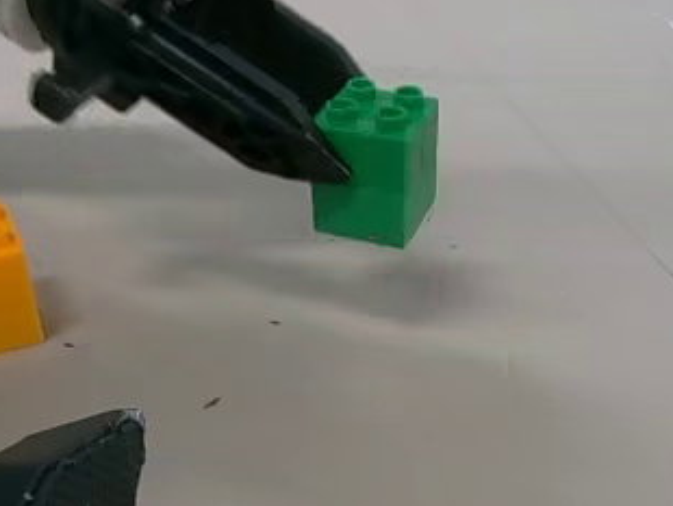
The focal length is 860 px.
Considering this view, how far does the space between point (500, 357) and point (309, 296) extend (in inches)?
2.34

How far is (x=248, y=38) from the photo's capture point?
263 millimetres

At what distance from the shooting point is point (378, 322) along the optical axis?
25.3 cm

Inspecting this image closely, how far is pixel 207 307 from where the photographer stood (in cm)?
25.0

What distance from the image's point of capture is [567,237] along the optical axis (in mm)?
306

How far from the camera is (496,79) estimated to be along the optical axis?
16.92 inches

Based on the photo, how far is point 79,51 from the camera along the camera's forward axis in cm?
23.7

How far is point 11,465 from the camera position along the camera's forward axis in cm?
7.5

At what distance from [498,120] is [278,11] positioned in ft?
0.514

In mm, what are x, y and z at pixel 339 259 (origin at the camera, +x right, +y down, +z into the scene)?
(1, 2, 272)

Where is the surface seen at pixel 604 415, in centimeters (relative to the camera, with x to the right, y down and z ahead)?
(7.4, 4.5, 23.2)

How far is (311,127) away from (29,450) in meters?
0.168

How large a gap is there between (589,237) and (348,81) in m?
0.105

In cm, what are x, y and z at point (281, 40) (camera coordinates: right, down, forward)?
(-1.6, -6.3, 26.5)

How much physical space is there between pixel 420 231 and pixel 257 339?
3.02 inches

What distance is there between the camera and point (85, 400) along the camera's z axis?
0.743 ft

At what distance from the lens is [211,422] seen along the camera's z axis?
0.222 meters
